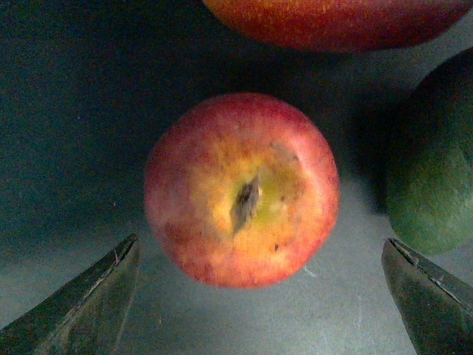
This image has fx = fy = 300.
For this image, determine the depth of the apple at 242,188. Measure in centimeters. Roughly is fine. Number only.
8
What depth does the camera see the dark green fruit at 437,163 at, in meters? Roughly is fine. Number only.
0.10
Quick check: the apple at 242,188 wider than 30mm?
Yes.
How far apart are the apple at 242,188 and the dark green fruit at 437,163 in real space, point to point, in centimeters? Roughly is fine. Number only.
7
